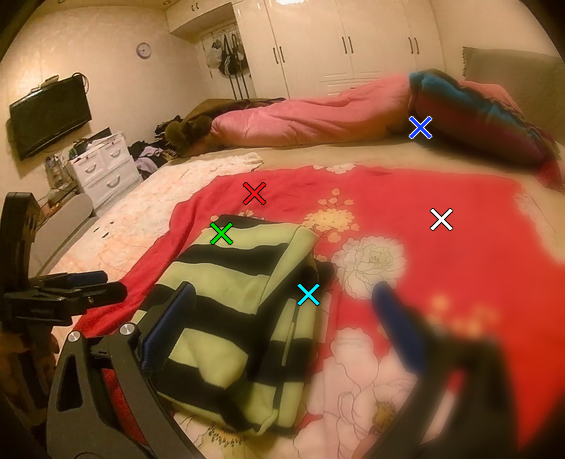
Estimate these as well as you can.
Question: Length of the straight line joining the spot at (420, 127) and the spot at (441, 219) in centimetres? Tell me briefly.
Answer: Roughly 45.1 centimetres.

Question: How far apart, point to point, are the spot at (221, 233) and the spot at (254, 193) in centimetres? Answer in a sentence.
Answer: They're about 20.0 centimetres apart.

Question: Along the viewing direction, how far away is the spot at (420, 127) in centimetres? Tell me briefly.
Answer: Roughly 55.5 centimetres.

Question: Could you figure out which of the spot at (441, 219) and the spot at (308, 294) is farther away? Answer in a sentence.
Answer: The spot at (441, 219) lies farther out.

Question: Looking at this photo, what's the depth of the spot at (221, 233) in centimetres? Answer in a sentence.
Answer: That's 29.2 centimetres.

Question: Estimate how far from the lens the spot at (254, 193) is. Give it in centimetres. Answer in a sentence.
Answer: The spot at (254, 193) sits about 47.4 centimetres away.

